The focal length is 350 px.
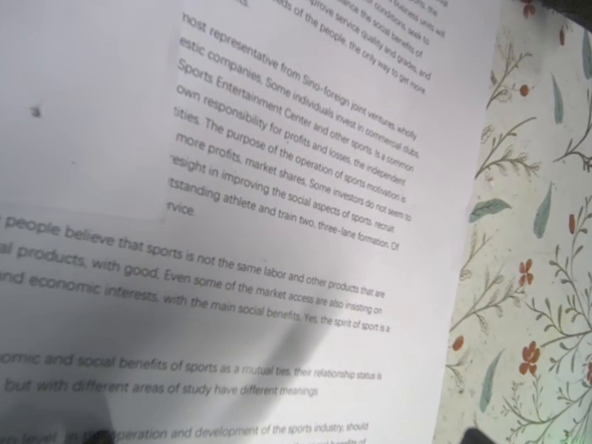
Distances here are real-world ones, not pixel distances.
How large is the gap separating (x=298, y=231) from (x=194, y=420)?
6.6 centimetres

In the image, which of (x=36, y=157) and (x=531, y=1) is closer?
(x=36, y=157)

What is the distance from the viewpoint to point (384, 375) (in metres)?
0.142

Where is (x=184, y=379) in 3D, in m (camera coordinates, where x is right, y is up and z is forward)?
(-0.034, -0.045, 0.102)

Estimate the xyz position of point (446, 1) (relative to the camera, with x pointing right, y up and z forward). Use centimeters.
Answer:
(6.6, 9.0, 16.4)

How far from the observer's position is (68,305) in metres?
0.088

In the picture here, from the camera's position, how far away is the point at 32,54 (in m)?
0.087

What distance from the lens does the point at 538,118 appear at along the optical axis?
0.200 meters

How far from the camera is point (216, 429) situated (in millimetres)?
106

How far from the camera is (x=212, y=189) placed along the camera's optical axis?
0.109m

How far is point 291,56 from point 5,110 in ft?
0.276

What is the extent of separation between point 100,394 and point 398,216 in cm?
12.1

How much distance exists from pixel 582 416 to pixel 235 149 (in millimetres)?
275

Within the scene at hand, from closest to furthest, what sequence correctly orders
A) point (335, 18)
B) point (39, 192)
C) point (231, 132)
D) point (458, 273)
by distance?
point (39, 192), point (231, 132), point (335, 18), point (458, 273)

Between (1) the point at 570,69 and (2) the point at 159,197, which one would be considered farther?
(1) the point at 570,69

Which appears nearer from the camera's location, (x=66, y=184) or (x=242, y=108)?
(x=66, y=184)

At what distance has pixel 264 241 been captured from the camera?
0.384 feet

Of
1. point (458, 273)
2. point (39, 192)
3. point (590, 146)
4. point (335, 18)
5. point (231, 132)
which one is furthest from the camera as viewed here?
point (590, 146)

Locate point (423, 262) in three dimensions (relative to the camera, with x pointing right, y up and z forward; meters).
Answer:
(0.056, -0.017, 0.154)

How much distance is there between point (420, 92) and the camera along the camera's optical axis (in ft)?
0.508

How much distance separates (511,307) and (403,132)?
0.363ft

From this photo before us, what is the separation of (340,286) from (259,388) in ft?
0.149

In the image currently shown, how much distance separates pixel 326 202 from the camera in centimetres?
13.0
